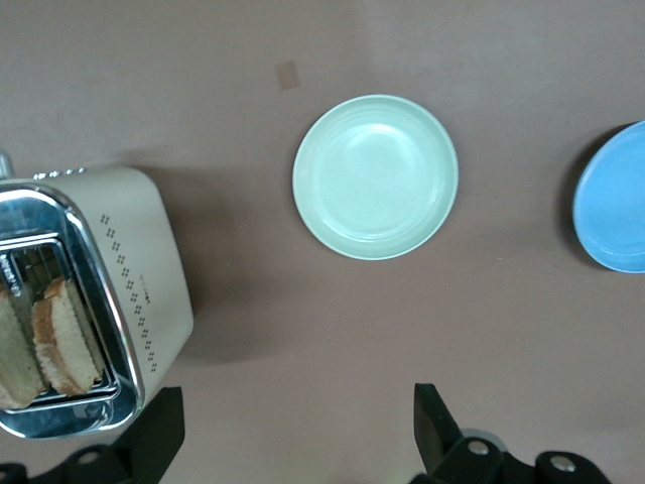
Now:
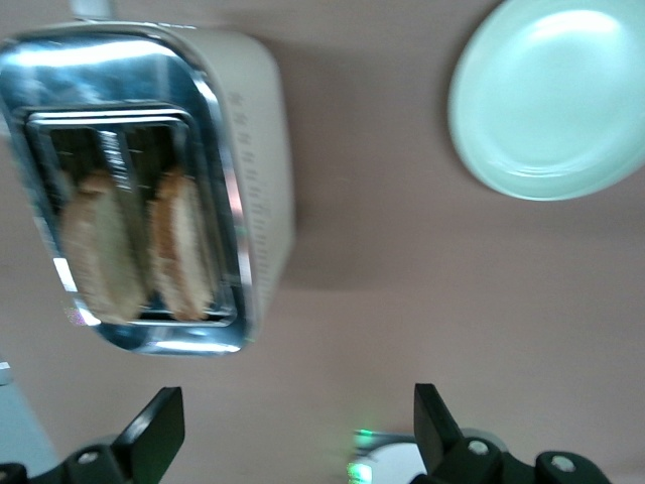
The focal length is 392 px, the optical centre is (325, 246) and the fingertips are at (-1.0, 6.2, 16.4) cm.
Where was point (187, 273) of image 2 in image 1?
[67, 354]
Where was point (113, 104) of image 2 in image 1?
[4, 235]
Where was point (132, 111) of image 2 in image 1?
[20, 239]
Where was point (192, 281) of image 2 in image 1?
[74, 361]
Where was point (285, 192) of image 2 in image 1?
[173, 281]
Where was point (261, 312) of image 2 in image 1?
[146, 382]
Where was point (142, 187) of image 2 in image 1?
[34, 293]
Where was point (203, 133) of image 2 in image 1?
[74, 248]
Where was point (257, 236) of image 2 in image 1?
[135, 319]
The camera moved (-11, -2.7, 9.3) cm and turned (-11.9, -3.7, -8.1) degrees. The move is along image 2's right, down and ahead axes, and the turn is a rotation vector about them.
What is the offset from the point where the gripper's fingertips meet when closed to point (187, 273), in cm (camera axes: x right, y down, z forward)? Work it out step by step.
Match in image 1: (67, 354)
Lens distortion: small
Without the rotation = (67, 354) rotated by (11.9, 3.7, 8.1) degrees = (101, 235)
Shift in x = 101 - 187 = -86 px
Pixels from centre = 101 - 325 = -224 px
Depth = (focal length · move right - pixels from centre · move ahead) / shift = (392 · (-11) - (-224) · 9.3) / (-86) = (-4312 - (-2083.2)) / (-86) = -2228.8 / (-86) = 25.9 cm
Right of the camera = (x - centre x) · depth / focal length = (187 - 325) · 25.9 / 392 = -9.1 cm
Down from the camera = (y - centre y) · depth / focal length = (273 - 246) · 25.9 / 392 = 1.8 cm
From the fingertips = (right, down, depth) - fingertips = (-9.1, 1.8, 25.9) - (-1.0, 6.2, 16.4) = (-8.1, -4.4, 9.5) cm
Would the fingertips close on that exact spot? no
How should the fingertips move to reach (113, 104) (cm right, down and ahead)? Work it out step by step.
Match in image 1: (4, 235)
Lens distortion: small
Without the rotation = (4, 235) rotated by (11.9, 3.7, 8.1) degrees = (43, 111)
Shift in x = 43 - 113 = -70 px
Pixels from centre = 43 - 325 = -282 px
Depth = (focal length · move right - pixels from centre · move ahead) / shift = (392 · (-11) - (-282) · 9.3) / (-70) = (-4312 - (-2622.6)) / (-70) = -1689.4 / (-70) = 24.1 cm
Right of the camera ≈ -13.2 cm
Down from the camera ≈ -8.8 cm
From the fingertips = (right, down, depth) - fingertips = (-13.2, -8.8, 24.1) - (-1.0, 6.2, 16.4) = (-12.2, -15.0, 7.7) cm
Would the fingertips close on that exact spot? no
